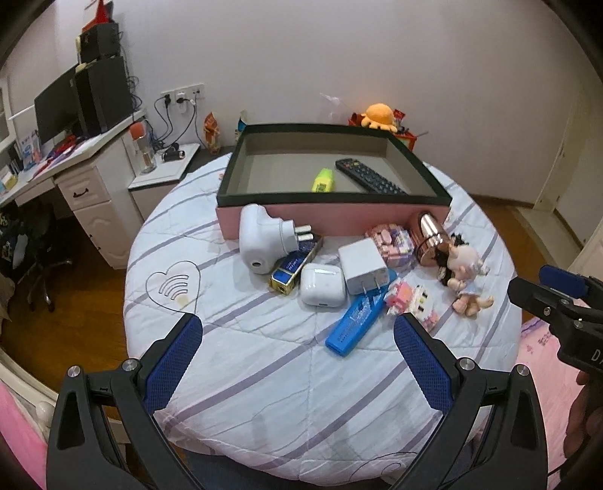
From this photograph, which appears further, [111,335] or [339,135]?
[111,335]

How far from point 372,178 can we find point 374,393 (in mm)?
288

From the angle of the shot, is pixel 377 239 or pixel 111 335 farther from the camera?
pixel 111 335

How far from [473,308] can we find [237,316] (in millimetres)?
238

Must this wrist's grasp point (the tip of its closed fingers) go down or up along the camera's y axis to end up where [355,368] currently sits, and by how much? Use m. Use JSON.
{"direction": "down", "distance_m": 0.063}

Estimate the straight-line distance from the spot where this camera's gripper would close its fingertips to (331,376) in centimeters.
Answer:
7.9

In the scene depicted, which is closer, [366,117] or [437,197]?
[437,197]

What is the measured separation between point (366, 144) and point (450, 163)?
1.428m

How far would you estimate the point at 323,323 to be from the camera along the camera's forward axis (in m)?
0.196

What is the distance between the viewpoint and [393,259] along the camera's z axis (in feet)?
0.754

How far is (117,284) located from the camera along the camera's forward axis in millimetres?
1018

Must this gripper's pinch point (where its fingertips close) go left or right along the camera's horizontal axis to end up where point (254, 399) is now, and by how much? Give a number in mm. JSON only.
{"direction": "left", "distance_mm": 32}

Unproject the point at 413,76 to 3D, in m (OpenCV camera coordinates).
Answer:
(0.655, -0.961, 0.909)

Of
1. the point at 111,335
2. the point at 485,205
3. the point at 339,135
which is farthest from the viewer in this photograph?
the point at 485,205

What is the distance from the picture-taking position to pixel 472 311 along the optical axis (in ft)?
0.609

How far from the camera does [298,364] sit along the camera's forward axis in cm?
17.0

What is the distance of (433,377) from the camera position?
0.215ft

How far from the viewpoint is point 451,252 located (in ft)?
0.679

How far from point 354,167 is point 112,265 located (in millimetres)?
1379

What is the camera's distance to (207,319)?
0.193 metres

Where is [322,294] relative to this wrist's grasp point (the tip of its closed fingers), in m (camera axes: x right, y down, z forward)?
(0.024, 0.006, 0.070)

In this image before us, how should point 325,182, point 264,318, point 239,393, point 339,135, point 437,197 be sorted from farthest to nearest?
1. point 339,135
2. point 325,182
3. point 437,197
4. point 264,318
5. point 239,393

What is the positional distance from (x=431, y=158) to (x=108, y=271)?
7.287ft

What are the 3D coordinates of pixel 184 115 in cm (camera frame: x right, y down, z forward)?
(-59.8, -71.6, 99.7)

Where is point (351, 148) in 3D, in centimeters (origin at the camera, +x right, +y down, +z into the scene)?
(10.8, -19.4, 41.5)

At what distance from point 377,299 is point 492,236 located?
0.864 feet

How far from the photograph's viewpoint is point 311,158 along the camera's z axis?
1.304 ft
